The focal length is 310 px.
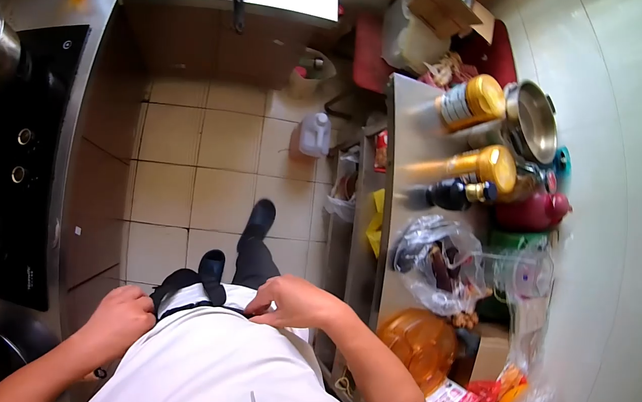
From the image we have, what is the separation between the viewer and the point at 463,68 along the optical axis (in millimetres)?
1133

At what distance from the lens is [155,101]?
1.32 meters

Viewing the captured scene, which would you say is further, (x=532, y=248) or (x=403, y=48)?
(x=403, y=48)

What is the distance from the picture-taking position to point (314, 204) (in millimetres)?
1595

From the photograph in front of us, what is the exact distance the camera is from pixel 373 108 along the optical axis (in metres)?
1.50

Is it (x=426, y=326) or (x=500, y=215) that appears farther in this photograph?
(x=500, y=215)

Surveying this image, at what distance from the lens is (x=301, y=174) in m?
1.57

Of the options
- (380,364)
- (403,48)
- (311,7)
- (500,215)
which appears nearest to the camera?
(380,364)

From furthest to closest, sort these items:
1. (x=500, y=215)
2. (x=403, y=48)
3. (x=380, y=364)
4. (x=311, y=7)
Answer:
1. (x=403, y=48)
2. (x=500, y=215)
3. (x=311, y=7)
4. (x=380, y=364)

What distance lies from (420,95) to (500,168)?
36.3 centimetres

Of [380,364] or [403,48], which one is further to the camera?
[403,48]

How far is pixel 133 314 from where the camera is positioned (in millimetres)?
356

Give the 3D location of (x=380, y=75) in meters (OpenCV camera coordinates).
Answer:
(0.275, -0.545, 1.269)

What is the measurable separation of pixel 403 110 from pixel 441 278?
0.52 m

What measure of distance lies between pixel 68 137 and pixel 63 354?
0.53 m

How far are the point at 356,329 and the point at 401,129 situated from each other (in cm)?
73.4

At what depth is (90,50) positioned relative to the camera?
0.56 meters

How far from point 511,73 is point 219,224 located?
1.52 m

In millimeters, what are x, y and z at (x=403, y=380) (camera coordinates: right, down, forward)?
(134, 264, 395)

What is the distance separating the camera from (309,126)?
135.1 centimetres

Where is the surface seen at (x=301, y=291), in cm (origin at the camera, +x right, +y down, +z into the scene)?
(-2.5, 12.8, 42.4)

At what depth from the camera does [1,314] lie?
0.42 metres

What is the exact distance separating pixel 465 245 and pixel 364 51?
3.019 feet
